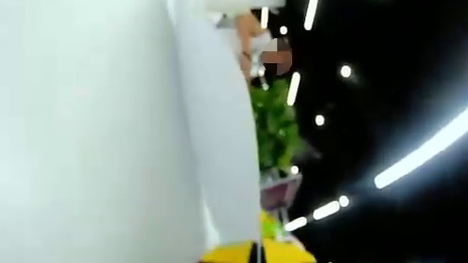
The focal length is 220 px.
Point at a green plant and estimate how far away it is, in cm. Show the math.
Location: (278, 134)
Edge pixels: (271, 83), (282, 170)
Size in the image = √((282 − 271)² + (170 − 83)²) = 88 px
True size ≈ 29.2 cm
Depth = focal length × true size ÷ size in the image = 220 × 29.2 ÷ 88 = 73.0 cm
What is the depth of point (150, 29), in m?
0.119
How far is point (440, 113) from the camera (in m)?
1.757
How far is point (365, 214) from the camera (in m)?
3.345
